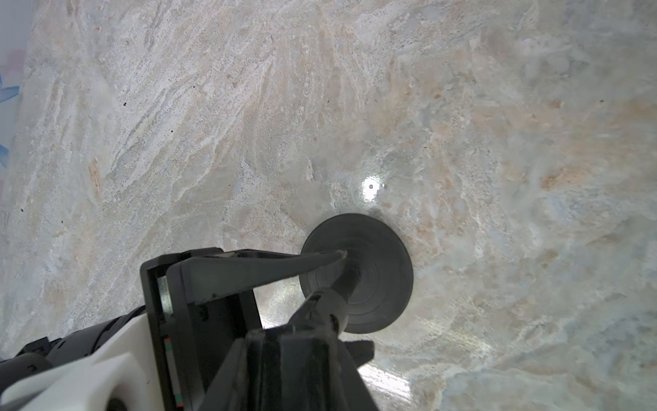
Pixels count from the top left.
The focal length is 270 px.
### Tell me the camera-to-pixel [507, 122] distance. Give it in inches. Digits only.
10.7

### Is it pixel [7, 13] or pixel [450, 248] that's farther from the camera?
pixel [7, 13]

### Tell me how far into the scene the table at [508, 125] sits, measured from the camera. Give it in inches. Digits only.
10.7

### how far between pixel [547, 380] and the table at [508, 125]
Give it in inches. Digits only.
8.4

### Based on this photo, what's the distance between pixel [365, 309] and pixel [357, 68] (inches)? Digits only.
9.3

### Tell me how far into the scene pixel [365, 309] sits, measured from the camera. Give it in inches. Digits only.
11.2

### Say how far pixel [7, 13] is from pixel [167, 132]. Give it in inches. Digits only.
16.3

